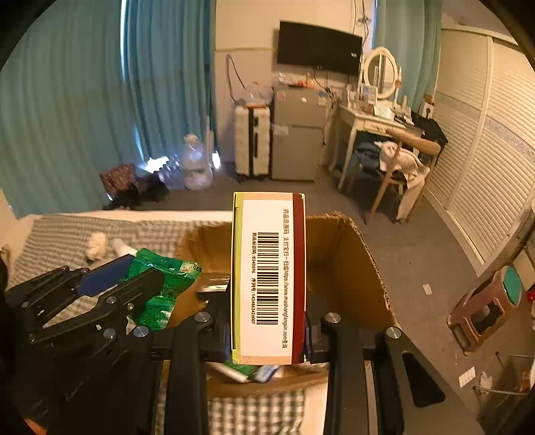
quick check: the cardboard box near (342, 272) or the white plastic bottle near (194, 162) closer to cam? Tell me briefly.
The cardboard box is closer to the camera.
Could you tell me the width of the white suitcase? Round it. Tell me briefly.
roughly 0.3 meters
